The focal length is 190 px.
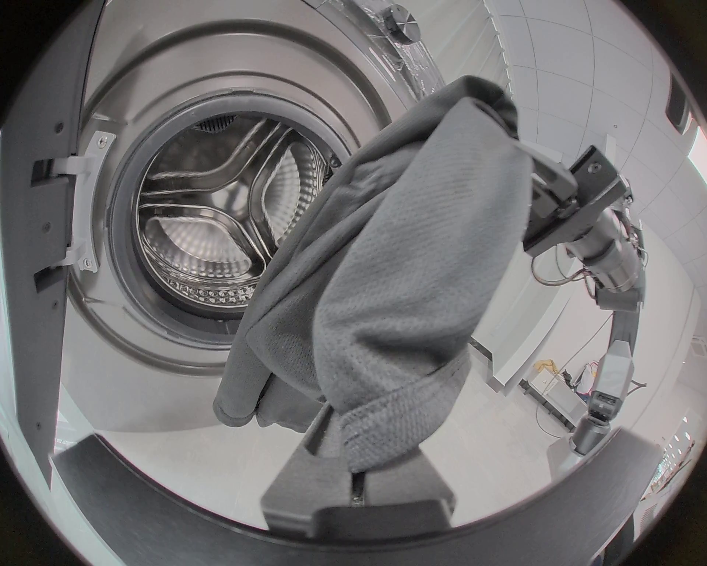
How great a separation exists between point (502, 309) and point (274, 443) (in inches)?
101.75

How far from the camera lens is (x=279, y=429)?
1.356ft

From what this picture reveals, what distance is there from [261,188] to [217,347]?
0.355 metres

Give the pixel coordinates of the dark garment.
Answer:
[413,244]

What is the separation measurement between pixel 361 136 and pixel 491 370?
2.242 m

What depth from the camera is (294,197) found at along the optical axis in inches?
19.17

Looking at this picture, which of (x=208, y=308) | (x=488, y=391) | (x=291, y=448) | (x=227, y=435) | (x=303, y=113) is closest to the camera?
(x=303, y=113)

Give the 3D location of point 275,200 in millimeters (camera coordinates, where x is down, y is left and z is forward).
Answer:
(-214, 202, 452)

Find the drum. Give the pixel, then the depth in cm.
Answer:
(199,237), 37.0 cm

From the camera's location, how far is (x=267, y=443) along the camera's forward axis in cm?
36.3

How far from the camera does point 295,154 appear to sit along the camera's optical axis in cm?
42.2

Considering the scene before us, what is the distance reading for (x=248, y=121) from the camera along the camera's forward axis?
30.9 centimetres

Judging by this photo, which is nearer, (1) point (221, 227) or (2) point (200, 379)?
(2) point (200, 379)

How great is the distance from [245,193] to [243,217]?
60 millimetres

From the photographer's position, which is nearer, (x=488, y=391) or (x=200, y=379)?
(x=200, y=379)

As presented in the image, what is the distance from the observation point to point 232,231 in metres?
0.417

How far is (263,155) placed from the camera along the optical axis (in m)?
0.361

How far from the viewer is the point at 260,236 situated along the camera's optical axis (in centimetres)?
46.9

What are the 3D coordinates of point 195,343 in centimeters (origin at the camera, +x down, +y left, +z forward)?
(8.2, 21.3, 20.5)
